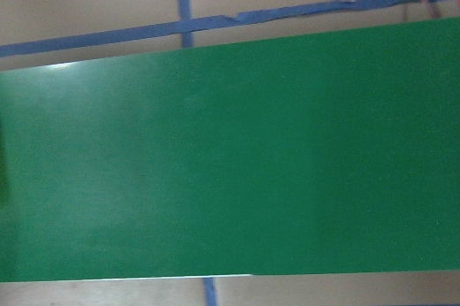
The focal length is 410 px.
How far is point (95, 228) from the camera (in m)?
0.281
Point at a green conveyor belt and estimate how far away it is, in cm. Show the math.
Pixel: (332, 152)
Endpoints: (208, 46), (215, 274)
Apparent size = √((215 − 208)² + (274 − 46)²) = 228 px
Actual size ≈ 14.5 cm
Depth = focal length × actual size ÷ apparent size = 410 × 14.5 ÷ 228 = 26.1 cm
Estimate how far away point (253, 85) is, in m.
0.256
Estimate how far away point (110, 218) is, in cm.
27.9
